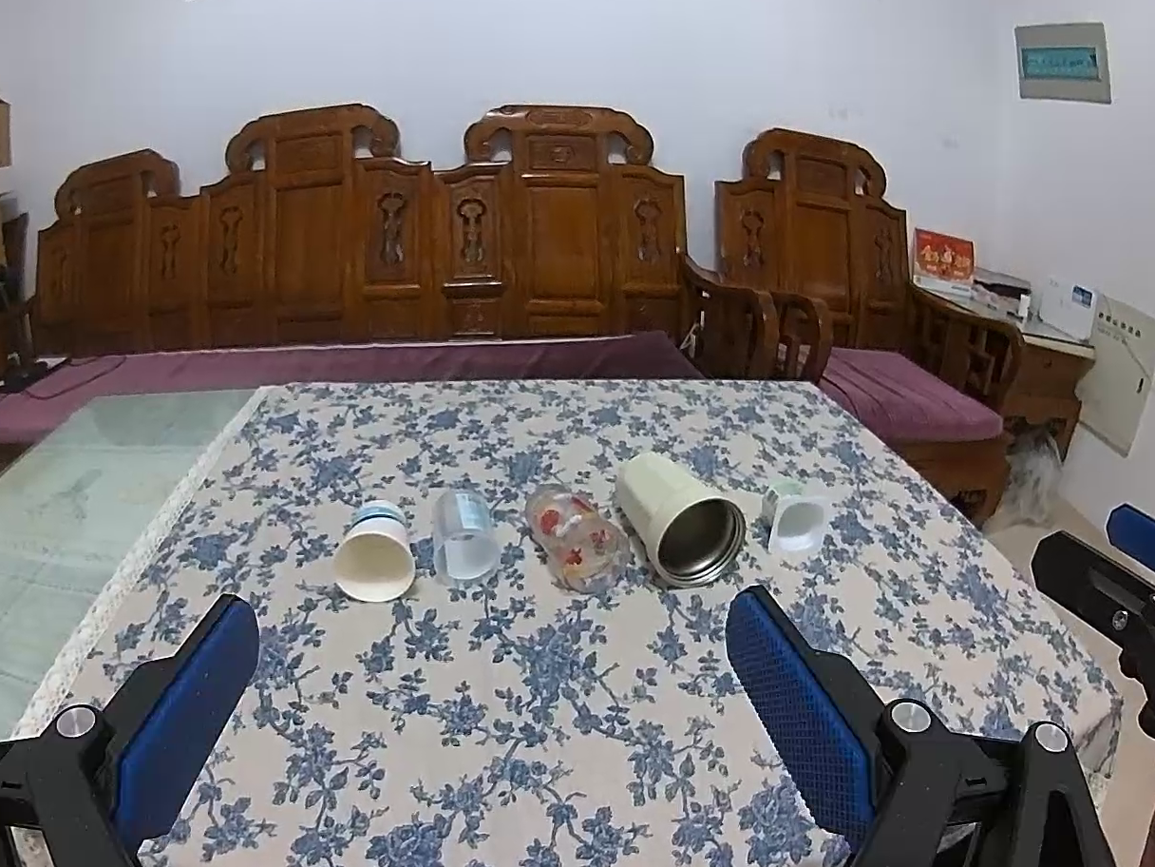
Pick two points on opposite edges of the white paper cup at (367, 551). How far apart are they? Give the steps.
Physical size: about 6.3 cm
Edges: (337, 551), (410, 551)
Apparent size = 410 - 337 = 73 px
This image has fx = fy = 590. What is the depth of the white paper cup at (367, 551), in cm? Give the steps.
Depth = focal length * physical size / apparent size = 590 * 6.3 / 73 = 50.9 cm
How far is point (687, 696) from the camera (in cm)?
39.0
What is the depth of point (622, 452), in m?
0.74
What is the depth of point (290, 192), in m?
1.50
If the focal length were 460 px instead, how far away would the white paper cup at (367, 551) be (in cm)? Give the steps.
Depth = focal length * physical size / apparent size = 460 * 6.3 / 73 = 39.7 cm
